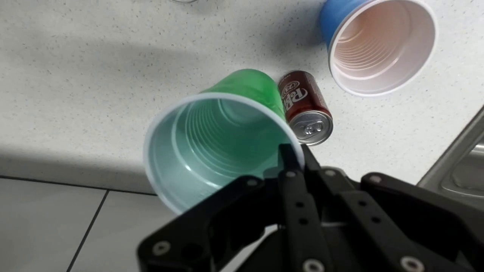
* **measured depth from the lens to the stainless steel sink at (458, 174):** 51.1cm
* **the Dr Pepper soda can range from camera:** 31.8cm
